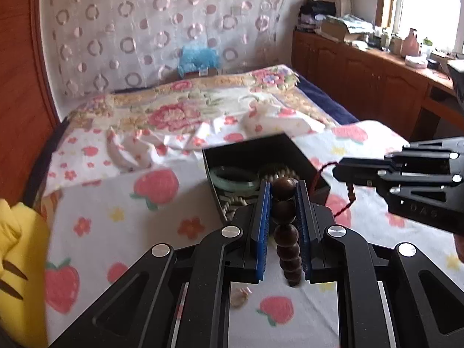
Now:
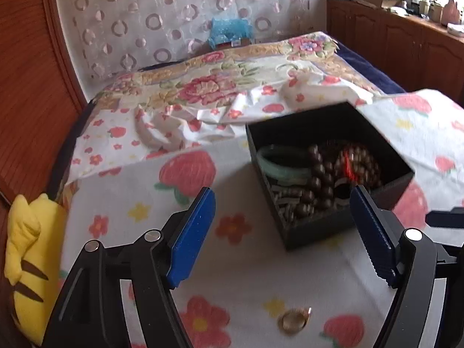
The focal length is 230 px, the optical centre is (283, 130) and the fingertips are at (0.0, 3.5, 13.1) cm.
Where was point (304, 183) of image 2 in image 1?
[248, 195]
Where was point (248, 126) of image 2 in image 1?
[204, 150]
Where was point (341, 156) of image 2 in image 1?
[276, 175]
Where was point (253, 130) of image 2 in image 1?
[208, 153]
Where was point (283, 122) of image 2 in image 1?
[230, 148]
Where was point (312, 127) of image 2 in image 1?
[254, 153]
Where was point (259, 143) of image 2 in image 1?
[212, 164]
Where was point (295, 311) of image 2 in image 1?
[238, 290]
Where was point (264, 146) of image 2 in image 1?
[216, 166]
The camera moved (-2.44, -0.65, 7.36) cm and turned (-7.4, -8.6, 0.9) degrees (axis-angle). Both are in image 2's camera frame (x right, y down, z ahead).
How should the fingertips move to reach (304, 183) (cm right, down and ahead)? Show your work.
Same point in image 1: (248, 195)
Lens distortion: too large to triangulate
Depth ≈ 21.4 cm
Right of the camera = (x − centre x) × depth ÷ focal length = (304 − 283) × 21.4 ÷ 230 = 2.0 cm
Down from the camera = (y − centre y) × depth ÷ focal length = (183 − 130) × 21.4 ÷ 230 = 4.9 cm
From the fingertips = (right, down, depth) − fingertips = (2.0, 4.9, 21.4) − (0.0, 3.5, 13.1) = (2.0, 1.4, 8.3) cm
Between the fingers? no
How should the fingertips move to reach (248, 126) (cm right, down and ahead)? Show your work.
Same point in image 1: (204, 150)
Lens distortion: small
With the camera's turn undone = (204, 150) rotated by (7.4, 8.6, -0.9) degrees = (241, 121)
Disparity in x = 241 − 248 = -7 px, too small to triangulate
Depth ≈ 23.9 cm
Right of the camera = (x − centre x) × depth ÷ focal length = (248 − 283) × 23.9 ÷ 230 = -3.6 cm
Down from the camera = (y − centre y) × depth ÷ focal length = (126 − 130) × 23.9 ÷ 230 = -0.4 cm
From the fingertips = (right, down, depth) − fingertips = (-3.6, -0.4, 23.9) − (0.0, 3.5, 13.1) = (-3.6, -3.9, 10.8) cm
Between the fingers? no
